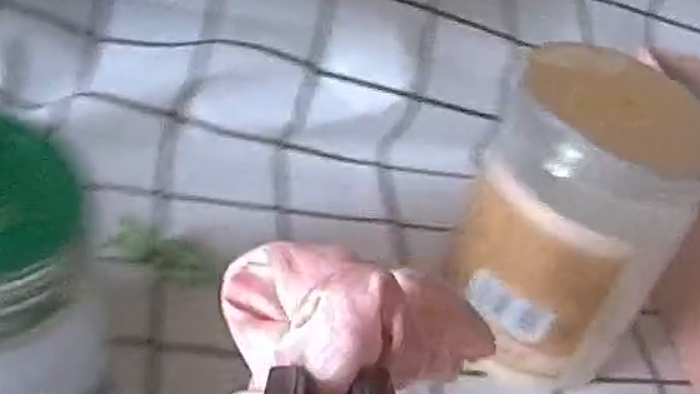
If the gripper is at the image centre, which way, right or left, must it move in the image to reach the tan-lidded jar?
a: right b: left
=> a: right
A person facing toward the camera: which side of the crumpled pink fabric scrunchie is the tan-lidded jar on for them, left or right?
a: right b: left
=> b: left
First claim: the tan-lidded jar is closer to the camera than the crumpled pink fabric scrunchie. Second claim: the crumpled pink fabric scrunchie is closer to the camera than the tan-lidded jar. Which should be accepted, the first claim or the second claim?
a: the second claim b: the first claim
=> a: the second claim
